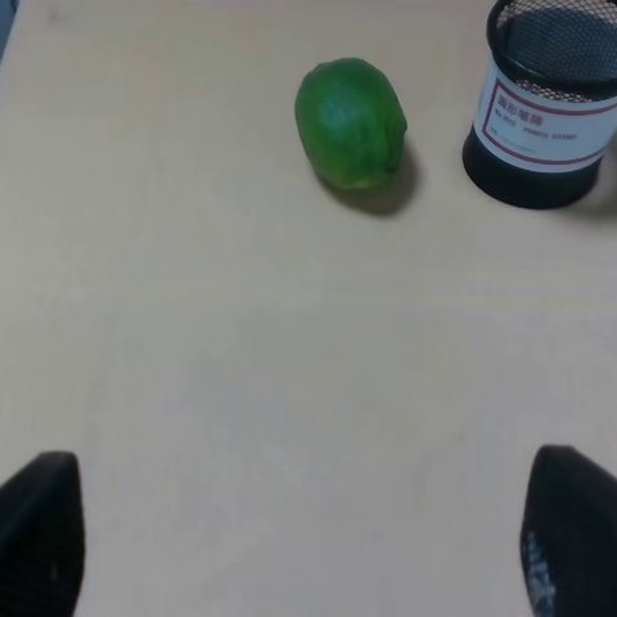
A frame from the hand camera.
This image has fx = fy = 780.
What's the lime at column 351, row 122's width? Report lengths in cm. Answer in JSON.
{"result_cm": 5.6}
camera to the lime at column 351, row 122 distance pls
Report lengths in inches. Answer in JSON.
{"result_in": 16.0}
